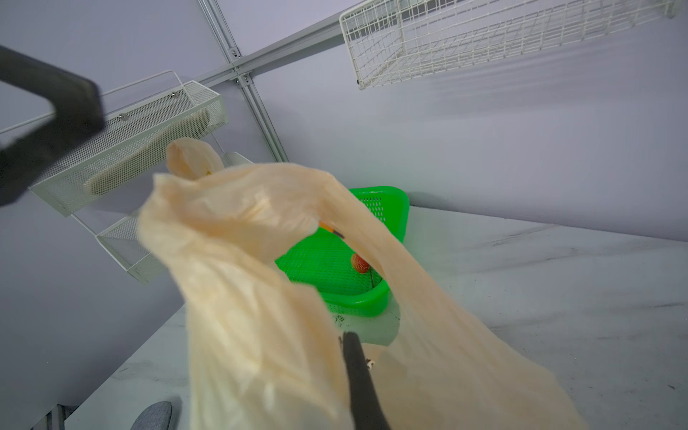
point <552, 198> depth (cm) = 42.8
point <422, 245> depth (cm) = 49.5
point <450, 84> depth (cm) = 41.6
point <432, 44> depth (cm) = 37.5
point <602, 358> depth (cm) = 28.2
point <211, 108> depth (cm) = 50.9
